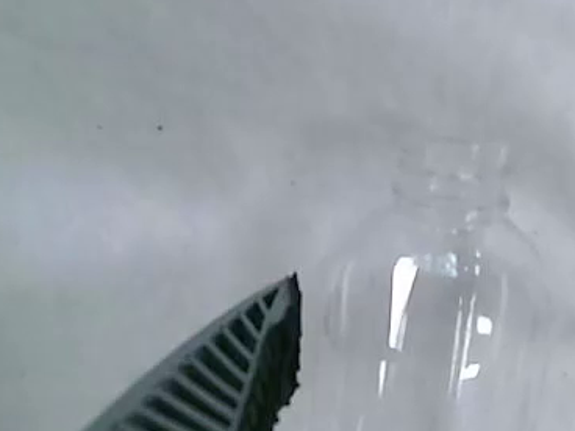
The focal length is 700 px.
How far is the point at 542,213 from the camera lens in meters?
0.136

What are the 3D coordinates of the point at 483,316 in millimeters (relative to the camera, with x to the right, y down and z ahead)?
(41, 21, 145)

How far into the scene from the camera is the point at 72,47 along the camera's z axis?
135 millimetres

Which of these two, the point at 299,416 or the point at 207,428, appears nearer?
the point at 207,428

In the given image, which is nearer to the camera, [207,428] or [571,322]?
[207,428]

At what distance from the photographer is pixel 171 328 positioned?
154 mm

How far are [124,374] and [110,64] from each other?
2.63 inches

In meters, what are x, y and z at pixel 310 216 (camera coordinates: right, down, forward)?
(0.005, 0.000, 0.142)

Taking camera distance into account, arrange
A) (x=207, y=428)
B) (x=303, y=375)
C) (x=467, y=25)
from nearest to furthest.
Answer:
(x=207, y=428)
(x=467, y=25)
(x=303, y=375)

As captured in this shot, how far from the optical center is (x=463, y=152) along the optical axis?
0.134 metres

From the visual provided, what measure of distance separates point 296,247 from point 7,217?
5.8 centimetres

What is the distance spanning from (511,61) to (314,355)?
0.073 meters

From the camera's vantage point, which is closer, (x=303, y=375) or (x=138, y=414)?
(x=138, y=414)

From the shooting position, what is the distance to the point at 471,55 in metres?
0.127

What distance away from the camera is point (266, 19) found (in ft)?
0.425

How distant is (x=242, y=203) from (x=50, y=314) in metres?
0.049

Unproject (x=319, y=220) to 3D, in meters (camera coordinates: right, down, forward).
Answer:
(0.006, 0.001, 0.142)

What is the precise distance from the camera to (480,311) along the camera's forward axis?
0.474ft

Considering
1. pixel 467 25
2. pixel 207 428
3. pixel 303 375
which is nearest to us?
pixel 207 428

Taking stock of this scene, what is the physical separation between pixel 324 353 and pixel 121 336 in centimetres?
4.3

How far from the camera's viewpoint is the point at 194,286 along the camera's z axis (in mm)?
150

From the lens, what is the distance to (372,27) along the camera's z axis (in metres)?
0.128

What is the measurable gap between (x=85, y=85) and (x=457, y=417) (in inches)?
4.07
